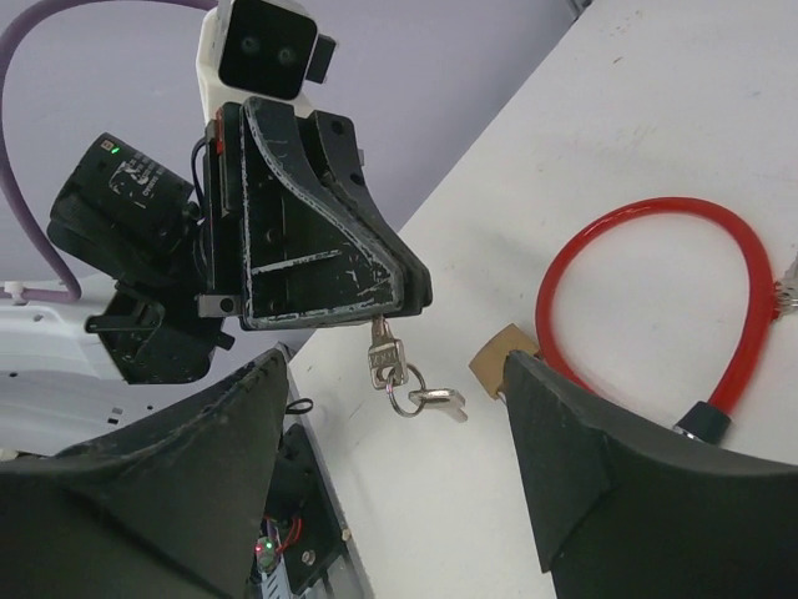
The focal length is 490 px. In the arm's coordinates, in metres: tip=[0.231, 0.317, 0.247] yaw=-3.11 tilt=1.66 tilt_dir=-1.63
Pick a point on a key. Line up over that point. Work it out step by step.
Key: at (387, 352)
Going straight down, the gripper lands at: (677, 560)
Offset right in the image: about -0.010 m
Offset up in the image: about 0.013 m
Image right, in the arm's axes = (cos(yaw), sin(yaw)) = (cos(-3.11), sin(-3.11)) = (-1.000, -0.032)
Image up, in the arm's axes = (-sin(yaw), cos(yaw)) = (0.032, -1.000)
Move = offset right * image right + offset up * image up = -0.010 * (-1.000, -0.032) + 0.013 * (0.032, -1.000) = (0.010, -0.013) m
Target = tip + move = (0.231, 0.317) + (0.010, -0.013) = (0.241, 0.304) m
Length of the move = sqrt(0.010^2 + (-0.013)^2) = 0.016 m
Lined up to begin with (within 0.02 m)? 0.016 < 0.02, so yes
